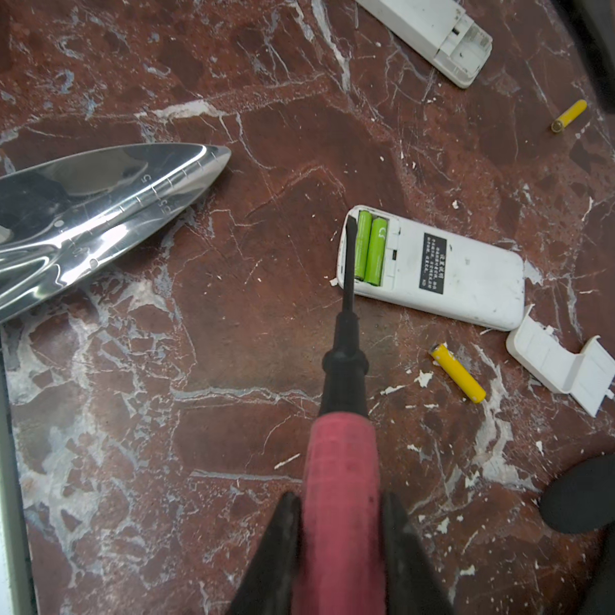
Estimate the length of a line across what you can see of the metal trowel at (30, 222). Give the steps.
Physical size ≈ 6.1 cm
Opposite edges: (12, 173), (57, 292)
Size in the image = √((57 - 12)² + (292 - 173)²) = 127 px
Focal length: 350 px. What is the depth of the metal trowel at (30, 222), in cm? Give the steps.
Distance from the camera = focal length × physical size / size in the image = 350 × 6.1 / 127 = 16.8 cm
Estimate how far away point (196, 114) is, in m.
0.227
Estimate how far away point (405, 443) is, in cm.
21.5
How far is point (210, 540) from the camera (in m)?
0.178
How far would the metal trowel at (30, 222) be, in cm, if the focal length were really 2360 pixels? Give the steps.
Distance from the camera = focal length × physical size / size in the image = 2360 × 6.1 / 127 = 113.4 cm
